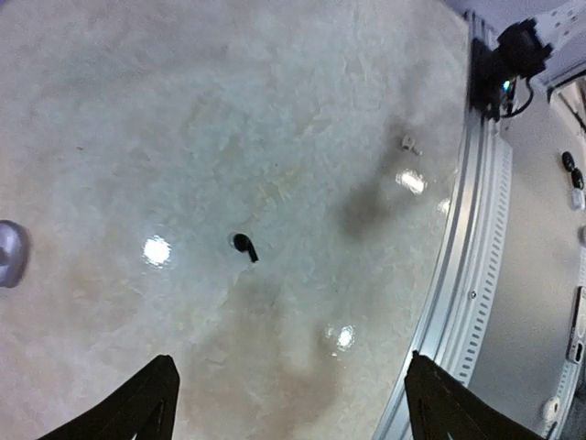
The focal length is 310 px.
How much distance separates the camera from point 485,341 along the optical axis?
35.5 cm

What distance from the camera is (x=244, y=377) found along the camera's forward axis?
26.7 cm

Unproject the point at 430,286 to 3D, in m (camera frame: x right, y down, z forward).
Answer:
(0.169, 0.085, 0.343)

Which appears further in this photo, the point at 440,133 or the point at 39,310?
the point at 440,133

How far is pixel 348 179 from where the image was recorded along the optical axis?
336 mm

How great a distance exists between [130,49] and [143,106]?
0.274 feet

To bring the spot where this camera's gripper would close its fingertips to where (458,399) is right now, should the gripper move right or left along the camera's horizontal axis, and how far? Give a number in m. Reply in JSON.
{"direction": "right", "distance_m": 0.044}

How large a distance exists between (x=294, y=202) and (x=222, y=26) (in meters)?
0.237

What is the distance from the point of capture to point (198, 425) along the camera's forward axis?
0.801ft

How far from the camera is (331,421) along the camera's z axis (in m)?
0.280

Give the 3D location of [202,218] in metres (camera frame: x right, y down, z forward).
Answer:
(-0.082, 0.003, 0.285)

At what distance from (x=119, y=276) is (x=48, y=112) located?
196mm

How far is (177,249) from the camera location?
27.3 centimetres

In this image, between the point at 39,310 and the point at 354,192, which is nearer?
the point at 39,310

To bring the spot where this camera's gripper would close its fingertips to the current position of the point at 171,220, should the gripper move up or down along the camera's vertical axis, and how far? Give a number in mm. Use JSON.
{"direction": "up", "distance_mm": 48}

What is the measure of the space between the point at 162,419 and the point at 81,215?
0.790 feet

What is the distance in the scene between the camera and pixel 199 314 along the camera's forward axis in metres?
0.267

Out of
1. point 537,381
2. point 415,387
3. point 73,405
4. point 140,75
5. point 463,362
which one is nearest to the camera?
point 415,387

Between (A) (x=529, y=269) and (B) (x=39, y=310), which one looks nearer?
(B) (x=39, y=310)

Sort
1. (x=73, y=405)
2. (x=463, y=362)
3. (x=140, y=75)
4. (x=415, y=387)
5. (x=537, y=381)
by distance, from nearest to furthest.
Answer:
(x=415, y=387), (x=73, y=405), (x=140, y=75), (x=463, y=362), (x=537, y=381)

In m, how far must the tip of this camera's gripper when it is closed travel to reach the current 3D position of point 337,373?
0.233

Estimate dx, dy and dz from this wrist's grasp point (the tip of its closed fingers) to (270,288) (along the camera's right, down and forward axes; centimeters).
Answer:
(-1.9, 1.7, 19.8)

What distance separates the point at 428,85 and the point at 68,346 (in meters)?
0.555

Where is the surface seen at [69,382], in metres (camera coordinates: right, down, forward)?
(-0.211, 0.160, 0.216)

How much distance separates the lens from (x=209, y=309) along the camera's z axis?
0.271 meters

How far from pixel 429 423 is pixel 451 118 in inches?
17.31

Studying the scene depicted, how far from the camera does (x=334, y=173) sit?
33.2cm
